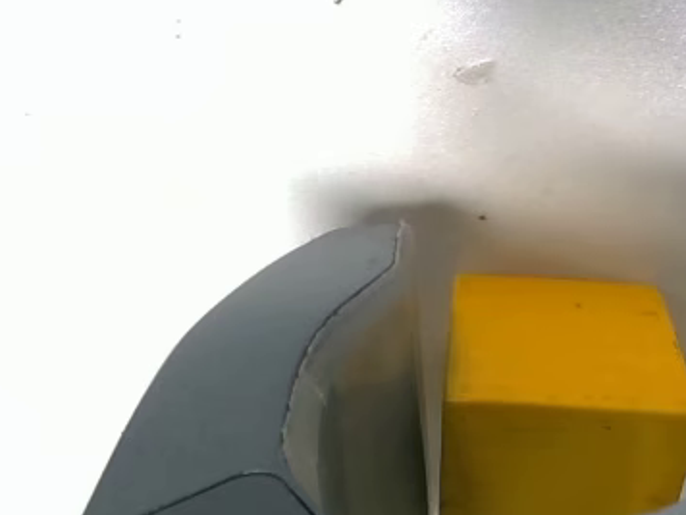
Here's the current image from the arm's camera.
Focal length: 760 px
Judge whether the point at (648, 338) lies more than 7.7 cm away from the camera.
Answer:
yes
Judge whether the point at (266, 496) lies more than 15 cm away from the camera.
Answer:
no
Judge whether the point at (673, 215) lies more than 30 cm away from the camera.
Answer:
no
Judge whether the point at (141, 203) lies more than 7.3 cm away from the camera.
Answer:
yes
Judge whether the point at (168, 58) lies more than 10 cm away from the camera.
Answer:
yes
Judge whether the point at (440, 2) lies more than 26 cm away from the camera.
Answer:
no
